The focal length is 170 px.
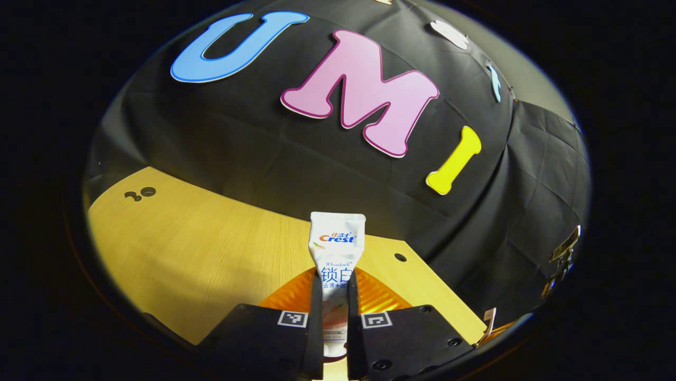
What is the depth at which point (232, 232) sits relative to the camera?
317 millimetres

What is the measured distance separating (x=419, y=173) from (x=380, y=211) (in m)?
0.19

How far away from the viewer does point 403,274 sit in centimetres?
43.8

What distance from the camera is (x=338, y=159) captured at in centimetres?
42.1

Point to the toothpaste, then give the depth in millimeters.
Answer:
(337, 248), 127 millimeters

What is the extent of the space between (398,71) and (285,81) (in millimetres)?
288

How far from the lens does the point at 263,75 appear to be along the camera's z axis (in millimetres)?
264

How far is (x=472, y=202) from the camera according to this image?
63.5 centimetres

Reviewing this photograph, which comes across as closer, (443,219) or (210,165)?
(210,165)

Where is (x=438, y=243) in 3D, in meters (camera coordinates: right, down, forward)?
(0.527, 0.290, 0.734)

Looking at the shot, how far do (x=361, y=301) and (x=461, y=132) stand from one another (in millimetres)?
631

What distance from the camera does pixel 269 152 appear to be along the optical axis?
377 millimetres

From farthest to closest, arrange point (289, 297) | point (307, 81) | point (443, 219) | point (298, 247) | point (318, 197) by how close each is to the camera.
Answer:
1. point (443, 219)
2. point (318, 197)
3. point (298, 247)
4. point (307, 81)
5. point (289, 297)

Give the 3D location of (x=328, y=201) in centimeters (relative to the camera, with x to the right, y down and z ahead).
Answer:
(-2.3, 2.4, 48.9)

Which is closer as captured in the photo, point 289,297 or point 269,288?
point 289,297

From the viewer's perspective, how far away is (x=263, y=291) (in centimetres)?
22.4

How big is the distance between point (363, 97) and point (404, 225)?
51.9 cm

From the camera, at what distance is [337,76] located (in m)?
0.30
